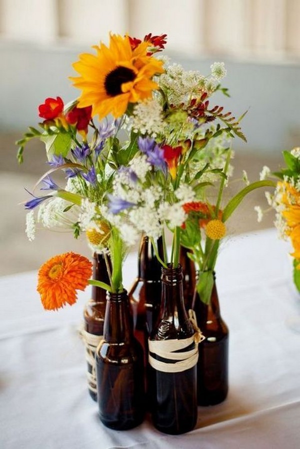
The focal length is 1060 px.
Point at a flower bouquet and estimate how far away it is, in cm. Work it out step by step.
Location: (128, 196)
Edges: (128, 37), (137, 423)
Span in the image = √((137 - 128)² + (423 - 37)²) = 386 px
Physical span ≈ 50.4 cm
Distance = focal length · physical span / span in the image = 1060 · 50.4 / 386 = 138.4 cm
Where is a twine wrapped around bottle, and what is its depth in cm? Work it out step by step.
Location: (90, 355)
Edges: (82, 324), (94, 392)
Span in the image = √((94 - 82)² + (392 - 324)²) = 69 px
Physical span ≈ 10.1 cm
Distance = focal length · physical span / span in the image = 1060 · 10.1 / 69 = 155.2 cm
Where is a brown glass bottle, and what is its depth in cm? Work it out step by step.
Location: (173, 384)
Edges: (170, 267), (174, 433)
Span in the image = √((174 - 170)² + (433 - 267)²) = 166 px
Physical span ≈ 22.6 cm
Distance = focal length · physical span / span in the image = 1060 · 22.6 / 166 = 144.3 cm
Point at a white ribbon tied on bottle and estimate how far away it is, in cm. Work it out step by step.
Location: (176, 351)
Edges: (153, 367), (201, 333)
Span in the image = √((201 - 153)² + (367 - 333)²) = 59 px
Physical span ≈ 7.9 cm
Distance = focal length · physical span / span in the image = 1060 · 7.9 / 59 = 141.9 cm
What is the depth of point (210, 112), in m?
1.371
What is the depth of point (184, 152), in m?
1.363
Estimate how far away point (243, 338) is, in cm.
175.8
